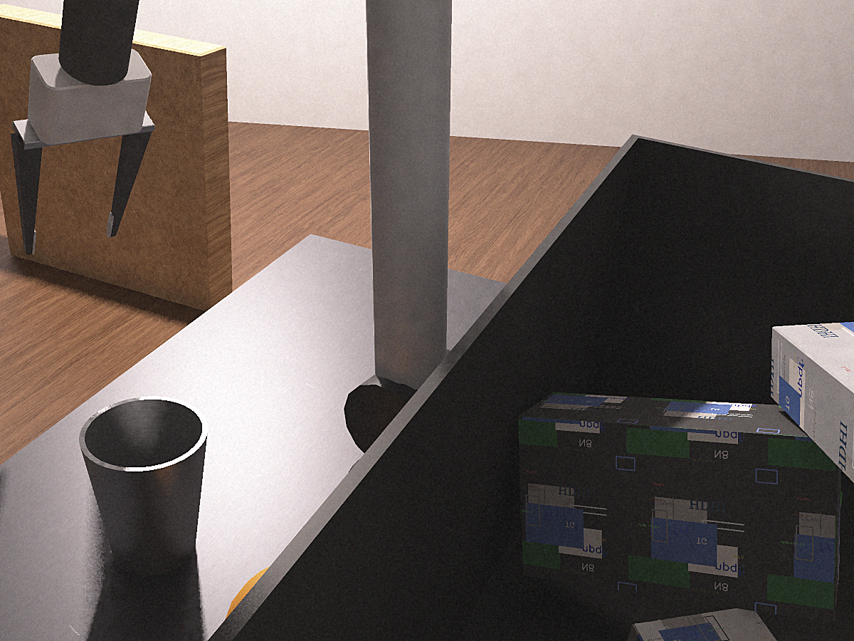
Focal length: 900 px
is point (495, 277) more distant from the lens than point (285, 445)
Yes
Quick one: depth of the box at (680, 502)?
452 millimetres
What's the camera depth reading for the cup at (149, 496)?
491 millimetres
Work out how far point (391, 390) is from the camera's viewpoint.
506 millimetres
How far does point (146, 233) lie from the point of view of this shot?
2092 millimetres
how far is it point (563, 313) to the box at (680, 502)
135 millimetres
